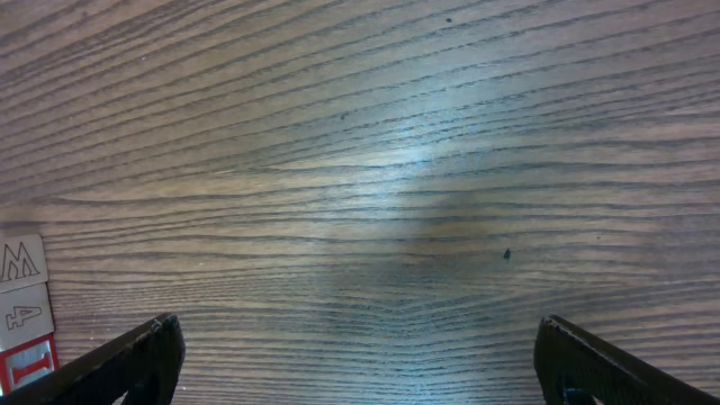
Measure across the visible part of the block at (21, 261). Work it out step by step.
True size ~ 2.9 cm
Edge pixels: (19, 237), (24, 286)
Apparent size = sqrt((24 - 19)**2 + (286 - 237)**2) = 49 px
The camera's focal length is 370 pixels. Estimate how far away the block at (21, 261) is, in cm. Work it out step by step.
Depth = focal length * true size / apparent size = 370 * 2.9 / 49 = 21.9 cm
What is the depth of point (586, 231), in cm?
16.1
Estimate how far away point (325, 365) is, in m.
0.187
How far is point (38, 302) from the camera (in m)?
0.214
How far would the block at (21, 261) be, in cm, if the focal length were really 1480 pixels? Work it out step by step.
Depth = focal length * true size / apparent size = 1480 * 2.9 / 49 = 87.6 cm
